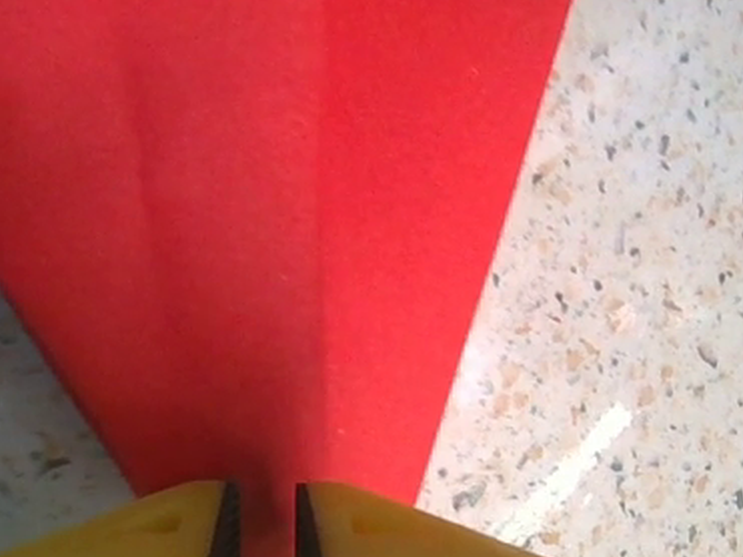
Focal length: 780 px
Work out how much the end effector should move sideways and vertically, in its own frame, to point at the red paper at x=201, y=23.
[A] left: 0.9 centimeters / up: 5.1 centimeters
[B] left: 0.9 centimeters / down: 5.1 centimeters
A
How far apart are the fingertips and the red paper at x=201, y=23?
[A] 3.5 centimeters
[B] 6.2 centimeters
B
